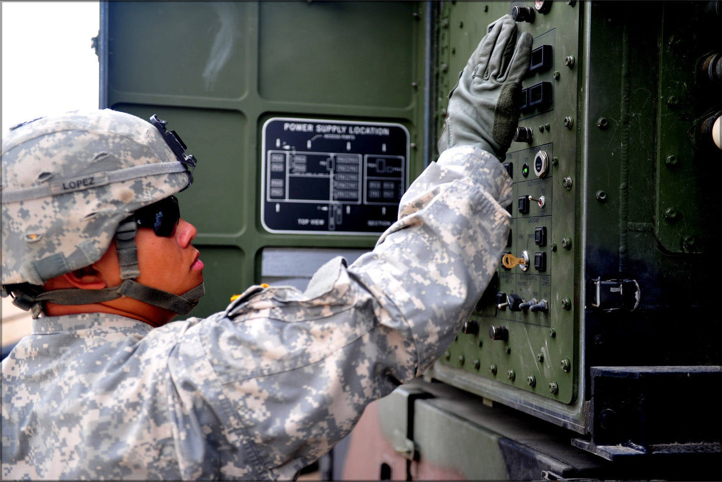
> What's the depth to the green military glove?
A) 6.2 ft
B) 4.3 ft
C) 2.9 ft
B
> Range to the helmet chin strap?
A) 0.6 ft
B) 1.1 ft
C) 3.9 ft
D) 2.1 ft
C
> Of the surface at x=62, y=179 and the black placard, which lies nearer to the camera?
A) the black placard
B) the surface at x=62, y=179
B
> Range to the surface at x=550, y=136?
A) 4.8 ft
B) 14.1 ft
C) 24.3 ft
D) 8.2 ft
A
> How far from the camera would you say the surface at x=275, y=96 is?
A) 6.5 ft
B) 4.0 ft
A
